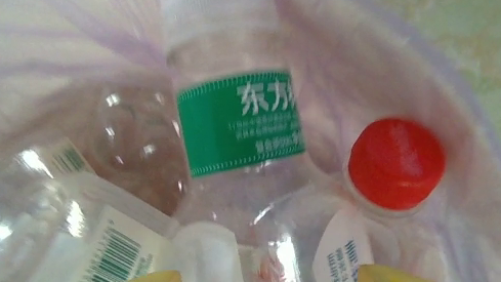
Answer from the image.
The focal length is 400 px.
Query: Swinging the camera left or right: which one points it more at the red cap near (397, 163)?
Result: right
Query: If someone looks at a mirrored copy of this photo, which side, right or left, should they search for the red cap near (397, 163)?
Result: left
